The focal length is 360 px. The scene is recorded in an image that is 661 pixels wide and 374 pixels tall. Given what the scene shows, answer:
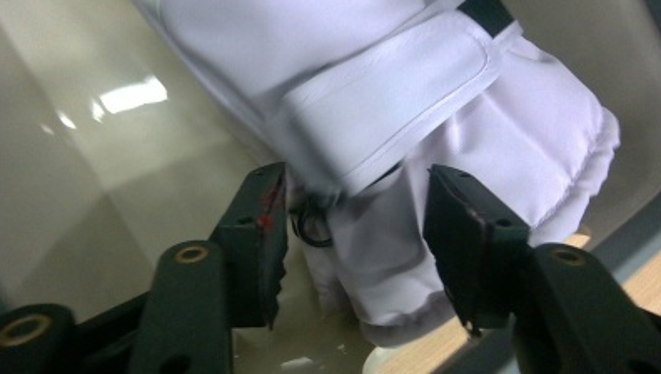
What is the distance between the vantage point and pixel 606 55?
0.432 feet

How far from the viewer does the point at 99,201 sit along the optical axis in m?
0.14

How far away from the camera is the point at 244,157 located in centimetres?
15.6

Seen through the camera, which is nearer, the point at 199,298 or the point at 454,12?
the point at 199,298

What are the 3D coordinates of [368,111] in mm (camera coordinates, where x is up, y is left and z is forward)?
(17, -8, 80)

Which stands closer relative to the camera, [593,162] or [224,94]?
[224,94]

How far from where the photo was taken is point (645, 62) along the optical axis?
0.12 meters

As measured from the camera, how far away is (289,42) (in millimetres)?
88

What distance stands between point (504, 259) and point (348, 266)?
0.05 meters

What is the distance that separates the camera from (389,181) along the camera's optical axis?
0.09m

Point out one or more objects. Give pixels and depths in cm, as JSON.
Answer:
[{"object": "cuff strap", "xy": [388, 99], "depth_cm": 8.4}]

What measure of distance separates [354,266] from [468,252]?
3.8cm

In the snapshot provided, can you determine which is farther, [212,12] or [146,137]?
[146,137]

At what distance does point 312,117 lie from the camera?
77 mm

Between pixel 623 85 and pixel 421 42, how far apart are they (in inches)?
3.46

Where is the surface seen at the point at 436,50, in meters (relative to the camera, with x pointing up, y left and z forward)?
(0.037, -0.029, 0.099)

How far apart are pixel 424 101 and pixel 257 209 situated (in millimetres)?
53

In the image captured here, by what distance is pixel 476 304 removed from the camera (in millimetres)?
73
